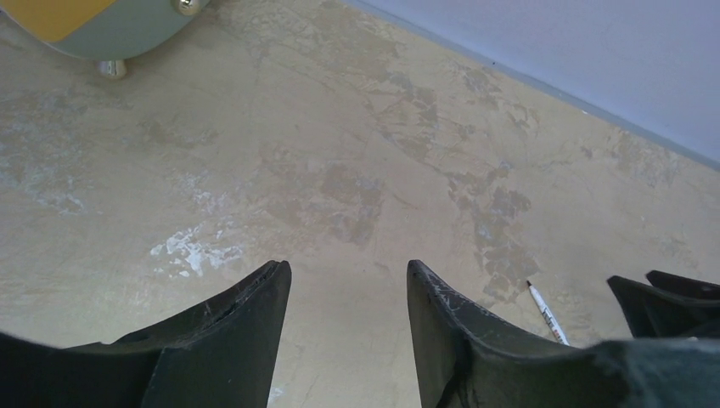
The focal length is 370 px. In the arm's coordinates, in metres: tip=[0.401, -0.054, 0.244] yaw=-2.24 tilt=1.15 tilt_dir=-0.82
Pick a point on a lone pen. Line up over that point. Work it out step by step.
Lone pen: at (543, 310)
Spot straight below the gripper: (279, 294)
Error right in the picture ≈ 0.325 m
Error up in the picture ≈ -0.013 m
Picture right, in the arm's axes = (cos(yaw), sin(yaw)) = (cos(-2.24), sin(-2.24)) = (-0.620, -0.784)
Picture up, in the arm's axes = (-sin(yaw), cos(yaw)) = (0.784, -0.620)
Move = error right × picture right + error up × picture up = 0.325 × (-0.620, -0.784) + (-0.013) × (0.784, -0.620) = (-0.212, -0.247) m
Target = tip + move = (0.401, -0.054) + (-0.212, -0.247) = (0.189, -0.301) m
Length of the move = √((-0.212)² + (-0.247)²) = 0.326 m
Lined up already (within 0.02 m)? 0.326 ≥ 0.02, so no
